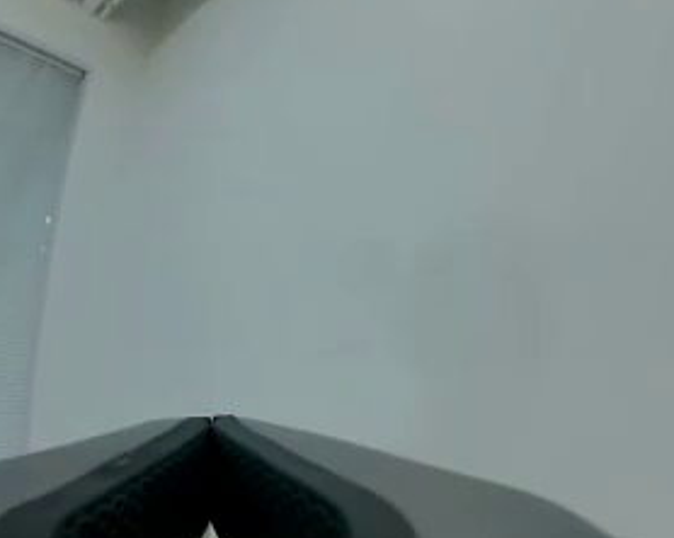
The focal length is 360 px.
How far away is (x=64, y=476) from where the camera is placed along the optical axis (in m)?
0.057

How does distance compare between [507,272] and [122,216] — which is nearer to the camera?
[507,272]

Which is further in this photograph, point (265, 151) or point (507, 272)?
point (265, 151)

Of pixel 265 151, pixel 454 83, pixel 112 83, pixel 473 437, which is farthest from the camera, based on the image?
pixel 112 83

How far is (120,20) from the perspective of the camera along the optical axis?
1.449 m

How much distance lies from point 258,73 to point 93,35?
1098mm

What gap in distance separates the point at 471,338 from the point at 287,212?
512 mm

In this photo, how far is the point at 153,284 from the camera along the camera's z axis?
44.21 inches

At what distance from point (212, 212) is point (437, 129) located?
670 millimetres

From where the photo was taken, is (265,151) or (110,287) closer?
(265,151)

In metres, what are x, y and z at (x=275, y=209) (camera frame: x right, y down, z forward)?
(-0.156, -0.154, 0.934)

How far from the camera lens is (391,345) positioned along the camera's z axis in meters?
0.733

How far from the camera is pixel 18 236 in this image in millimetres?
1045

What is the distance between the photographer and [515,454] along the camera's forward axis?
1.925ft

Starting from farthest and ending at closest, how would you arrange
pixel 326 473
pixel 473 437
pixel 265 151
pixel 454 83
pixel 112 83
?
pixel 112 83 > pixel 265 151 > pixel 454 83 > pixel 473 437 > pixel 326 473

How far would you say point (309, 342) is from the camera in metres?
0.822

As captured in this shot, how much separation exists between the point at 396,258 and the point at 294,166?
37.1cm

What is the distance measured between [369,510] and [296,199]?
876mm

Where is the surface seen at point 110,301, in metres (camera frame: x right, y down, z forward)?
(-0.830, 0.138, 1.185)

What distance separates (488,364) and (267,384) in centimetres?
48.1

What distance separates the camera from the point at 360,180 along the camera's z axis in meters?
0.827

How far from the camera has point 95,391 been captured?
1.127 m

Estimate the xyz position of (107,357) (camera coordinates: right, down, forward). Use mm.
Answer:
(-809, 345, 1141)
